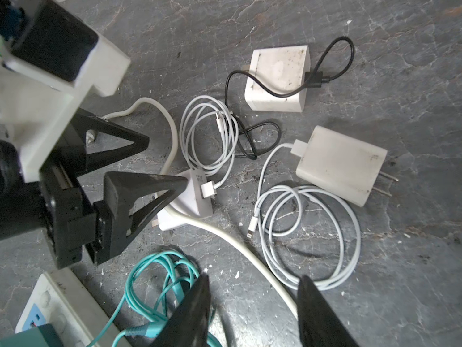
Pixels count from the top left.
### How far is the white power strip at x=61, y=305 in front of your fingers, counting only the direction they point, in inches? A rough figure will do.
The forward distance from the fingertips along the approach axis to the white power strip at x=61, y=305 is 3in.

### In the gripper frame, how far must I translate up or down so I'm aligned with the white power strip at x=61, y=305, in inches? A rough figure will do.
For the arm to point straight at the white power strip at x=61, y=305, its up/down shift in the gripper frame is 6in down.

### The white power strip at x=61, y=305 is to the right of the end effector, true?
No

